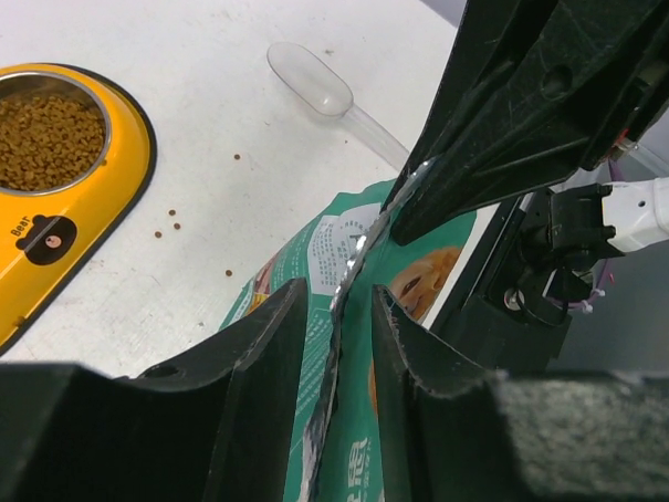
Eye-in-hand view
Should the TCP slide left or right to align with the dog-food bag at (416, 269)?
Right.
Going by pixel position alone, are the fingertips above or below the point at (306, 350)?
The fingertips appear above the point at (306, 350) in the image.
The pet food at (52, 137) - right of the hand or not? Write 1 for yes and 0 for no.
0
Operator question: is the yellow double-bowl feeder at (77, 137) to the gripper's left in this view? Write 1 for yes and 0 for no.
1
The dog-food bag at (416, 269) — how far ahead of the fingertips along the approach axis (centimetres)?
4.8 cm more.
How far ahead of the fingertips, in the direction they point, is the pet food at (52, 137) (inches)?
Approximately 10.6 in.
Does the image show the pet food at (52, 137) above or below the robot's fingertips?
In the image, the pet food at (52, 137) is above the robot's fingertips.
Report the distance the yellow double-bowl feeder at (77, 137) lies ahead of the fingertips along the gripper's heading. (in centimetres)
Looks like 27.7 cm.
